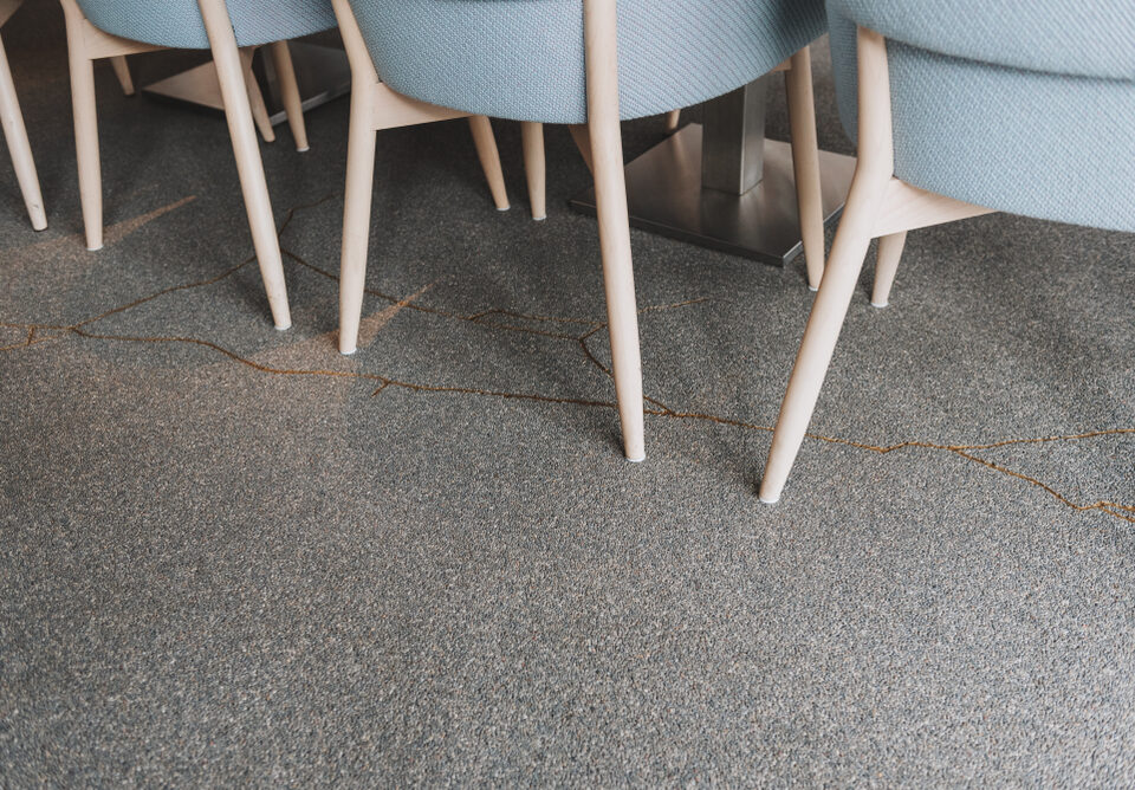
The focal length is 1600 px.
Query: How long is the square metal base plate seen at (724, 211) from one end to the other? In metres, please.
Result: Roughly 0.42 meters at its longest.
Query: Let me check the distance from the pale wooden chair leg seen at (838, 261) to the square metal base plate seen at (724, 211). In metres, please.
Result: About 0.77 meters, straight-line.
